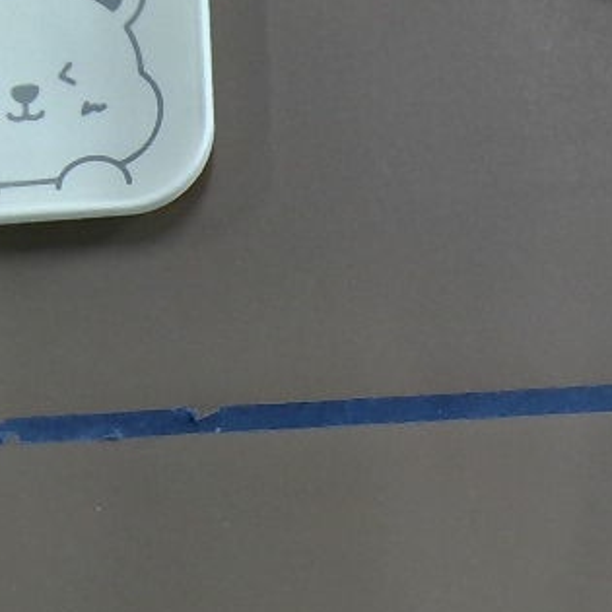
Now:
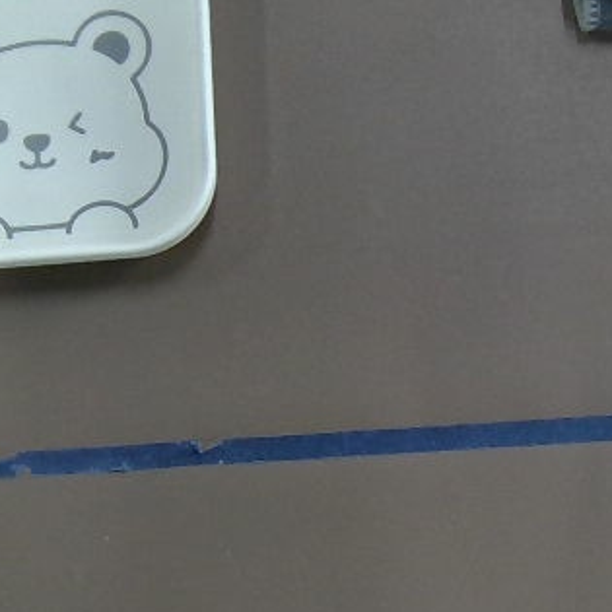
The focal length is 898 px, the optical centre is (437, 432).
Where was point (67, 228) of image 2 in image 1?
[56, 183]
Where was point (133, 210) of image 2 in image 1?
[126, 166]
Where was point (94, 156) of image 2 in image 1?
[85, 108]
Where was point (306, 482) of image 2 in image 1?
[306, 452]
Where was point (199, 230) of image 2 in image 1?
[195, 187]
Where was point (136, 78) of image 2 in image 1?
[130, 27]
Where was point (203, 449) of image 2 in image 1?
[199, 417]
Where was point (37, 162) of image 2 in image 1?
[25, 114]
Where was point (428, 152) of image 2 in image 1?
[436, 107]
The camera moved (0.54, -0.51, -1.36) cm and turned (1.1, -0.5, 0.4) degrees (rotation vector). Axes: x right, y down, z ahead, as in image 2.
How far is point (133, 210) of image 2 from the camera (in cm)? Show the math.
Match in image 1: (126, 166)
Lens distortion: small
Corrected for the turn = (126, 166) rotated by (-1.1, 0.5, -0.4) degrees = (135, 188)
Parallax in y = 188 − 210 = -22 px
Pixels from centre = 188 − 432 = -244 px
Depth = (focal length × move down − pixels from centre × move ahead) ÷ parallax = (898 × (-0.51) − (-244) × (-1.36)) ÷ (-22) = (-457.98 − 331.84) ÷ (-22) = -789.82 ÷ (-22) = 35.9 cm
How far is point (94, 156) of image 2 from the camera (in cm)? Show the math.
Match in image 1: (85, 108)
Lens distortion: small
Corrected for the turn = (85, 108) rotated by (-1.1, 0.5, -0.4) degrees = (94, 131)
Parallax in y = 131 − 156 = -25 px
Pixels from centre = 131 − 432 = -301 px
Depth = (focal length × move down − pixels from centre × move ahead) ÷ parallax = (898 × (-0.51) − (-301) × (-1.36)) ÷ (-25) = (-457.98 − 409.36) ÷ (-25) = -867.34 ÷ (-25) = 34.7 cm
